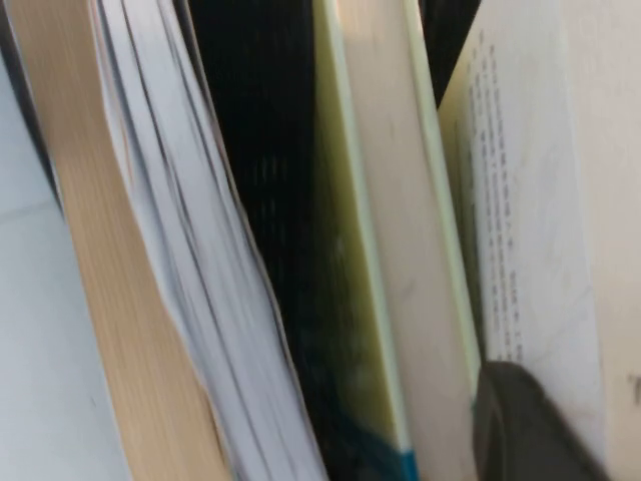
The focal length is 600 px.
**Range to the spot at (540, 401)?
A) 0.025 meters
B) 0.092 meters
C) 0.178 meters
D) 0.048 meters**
B

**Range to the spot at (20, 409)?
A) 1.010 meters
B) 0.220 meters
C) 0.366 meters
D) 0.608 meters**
C

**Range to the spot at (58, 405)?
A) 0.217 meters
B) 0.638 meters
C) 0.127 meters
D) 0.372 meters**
D

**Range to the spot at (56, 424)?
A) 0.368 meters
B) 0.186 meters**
A

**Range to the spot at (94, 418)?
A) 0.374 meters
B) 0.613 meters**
A

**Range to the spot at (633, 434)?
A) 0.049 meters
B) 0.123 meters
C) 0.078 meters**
C

